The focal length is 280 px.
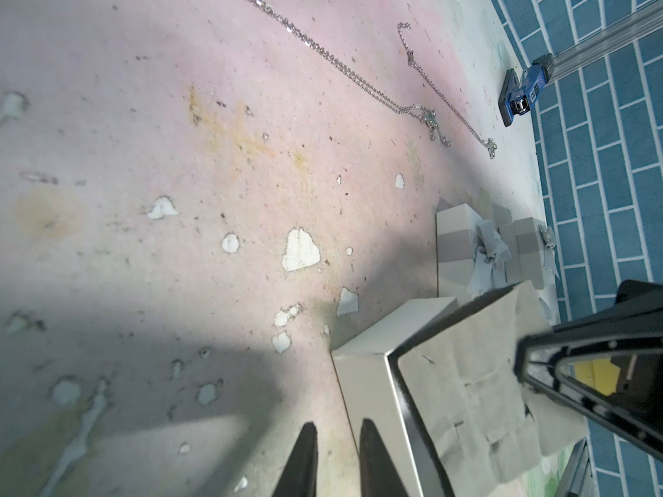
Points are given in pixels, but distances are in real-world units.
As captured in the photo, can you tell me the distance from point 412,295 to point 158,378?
140 mm

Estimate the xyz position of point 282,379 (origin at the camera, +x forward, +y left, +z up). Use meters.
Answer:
(0.104, 0.018, -0.047)

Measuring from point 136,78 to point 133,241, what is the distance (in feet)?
0.155

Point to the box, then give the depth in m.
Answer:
(367,375), 0.109 m

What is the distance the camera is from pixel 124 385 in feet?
0.242

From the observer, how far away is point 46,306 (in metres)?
0.067

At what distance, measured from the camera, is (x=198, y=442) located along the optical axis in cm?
8.2

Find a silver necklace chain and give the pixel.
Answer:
(336,64)

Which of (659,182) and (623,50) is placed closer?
(659,182)

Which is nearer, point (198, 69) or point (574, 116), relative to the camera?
point (198, 69)

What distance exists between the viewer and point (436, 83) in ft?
0.841

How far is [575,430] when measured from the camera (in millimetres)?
106

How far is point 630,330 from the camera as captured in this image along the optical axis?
10.2 cm

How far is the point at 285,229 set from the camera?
0.117 m

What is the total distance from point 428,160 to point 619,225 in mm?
557

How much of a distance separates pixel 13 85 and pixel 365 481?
0.420 ft

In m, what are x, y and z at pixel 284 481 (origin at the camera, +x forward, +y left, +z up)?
(0.065, 0.011, -0.053)

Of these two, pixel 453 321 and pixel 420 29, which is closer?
pixel 453 321

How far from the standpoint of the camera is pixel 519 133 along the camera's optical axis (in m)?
0.487
